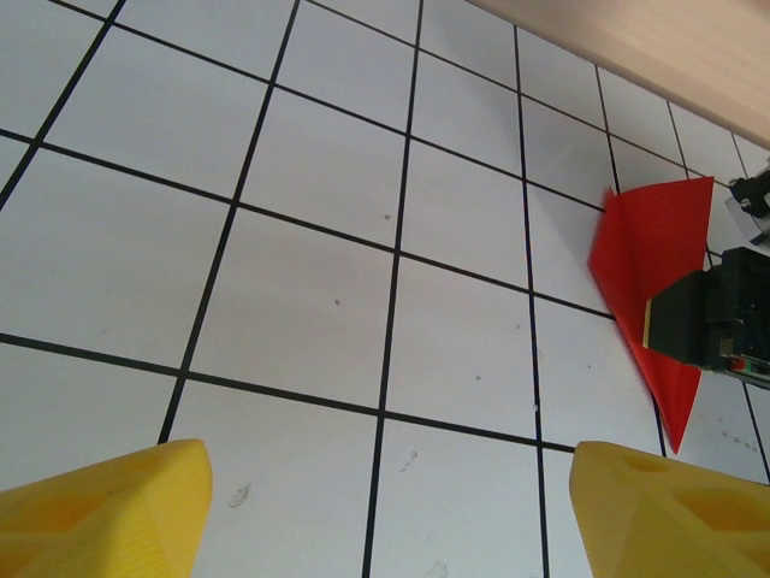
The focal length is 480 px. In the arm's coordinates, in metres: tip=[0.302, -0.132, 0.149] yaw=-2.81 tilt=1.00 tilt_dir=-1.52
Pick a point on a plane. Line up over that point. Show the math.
Plane: pixel (643, 254)
Going straight down, the gripper lands at: (260, 505)
Offset right in the image ~ 0.268 m
Offset up in the image ~ 0.184 m
Image right, in the arm's axes = (cos(yaw), sin(yaw)) = (cos(-2.81), sin(-2.81)) = (-0.946, -0.326)
Image up, in the arm's axes = (-sin(yaw), cos(yaw)) = (0.326, -0.946)
Move = offset right * image right + offset up * image up = 0.268 * (-0.946, -0.326) + 0.184 * (0.326, -0.946) = (-0.194, -0.261) m
Target = tip + move = (0.302, -0.132) + (-0.194, -0.261) = (0.108, -0.393) m
Distance to move = sqrt((-0.194)**2 + (-0.261)**2) = 0.325 m
Already lined up (within 0.02 m)? 0.325 >= 0.02, so no
